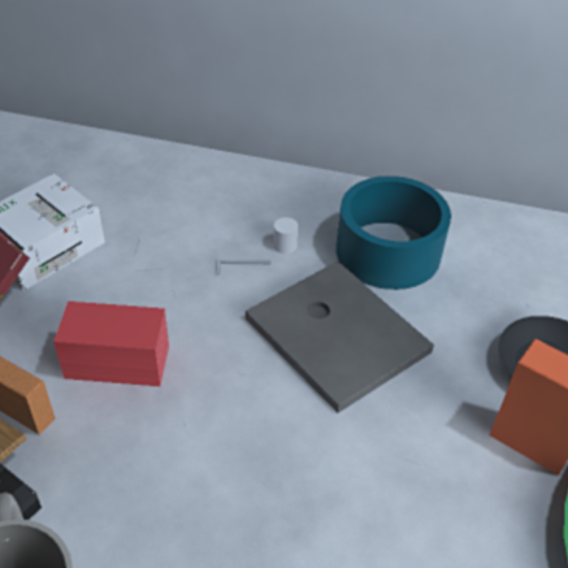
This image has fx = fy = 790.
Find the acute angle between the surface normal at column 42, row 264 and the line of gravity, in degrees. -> ~90 degrees.
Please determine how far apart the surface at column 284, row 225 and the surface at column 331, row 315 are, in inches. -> ~4 inches.
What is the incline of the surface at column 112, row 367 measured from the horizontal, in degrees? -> ~90 degrees.
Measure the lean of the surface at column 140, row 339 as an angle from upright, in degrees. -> ~90 degrees.
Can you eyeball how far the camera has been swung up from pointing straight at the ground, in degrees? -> ~44 degrees.
